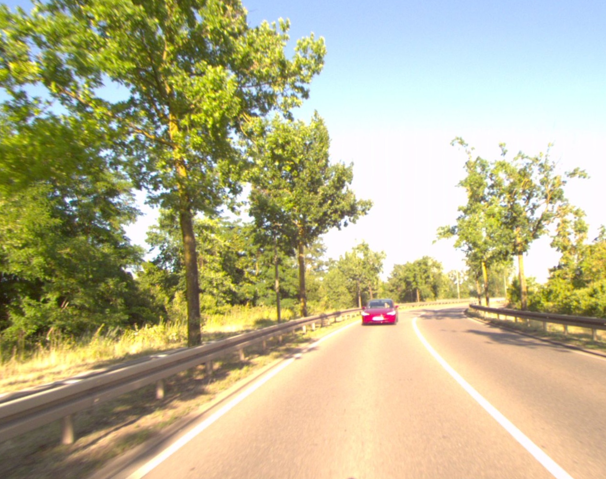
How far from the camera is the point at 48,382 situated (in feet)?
33.2

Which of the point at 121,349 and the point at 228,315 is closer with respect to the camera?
the point at 121,349

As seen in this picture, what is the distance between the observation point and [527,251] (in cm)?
1939

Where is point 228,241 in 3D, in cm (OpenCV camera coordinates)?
(-648, 36, 4199)

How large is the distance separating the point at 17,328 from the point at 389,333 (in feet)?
50.0

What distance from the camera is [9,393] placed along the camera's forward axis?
9004mm

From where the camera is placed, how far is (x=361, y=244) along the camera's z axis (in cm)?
4584

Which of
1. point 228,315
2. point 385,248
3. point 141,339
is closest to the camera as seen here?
point 141,339

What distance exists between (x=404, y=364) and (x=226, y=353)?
4200 millimetres

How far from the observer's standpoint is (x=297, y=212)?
2274 centimetres

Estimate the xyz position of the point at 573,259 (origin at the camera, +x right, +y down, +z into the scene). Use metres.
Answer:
(18.55, 1.29, 27.73)

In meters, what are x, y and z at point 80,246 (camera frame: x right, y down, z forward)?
(-9.21, 0.45, 20.17)

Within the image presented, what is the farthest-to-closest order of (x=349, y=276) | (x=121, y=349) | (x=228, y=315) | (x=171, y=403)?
(x=349, y=276) → (x=228, y=315) → (x=121, y=349) → (x=171, y=403)

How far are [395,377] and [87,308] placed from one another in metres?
14.4

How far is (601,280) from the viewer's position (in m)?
22.6

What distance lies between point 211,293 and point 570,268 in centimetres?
2748

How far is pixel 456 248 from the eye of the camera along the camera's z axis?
29.9 metres

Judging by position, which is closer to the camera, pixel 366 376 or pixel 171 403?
pixel 171 403

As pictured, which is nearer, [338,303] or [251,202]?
[251,202]

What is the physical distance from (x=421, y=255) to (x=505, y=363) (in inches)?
2600

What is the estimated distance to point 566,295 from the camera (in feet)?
73.7

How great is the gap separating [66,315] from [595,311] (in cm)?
2333

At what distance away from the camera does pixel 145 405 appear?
23.4 feet
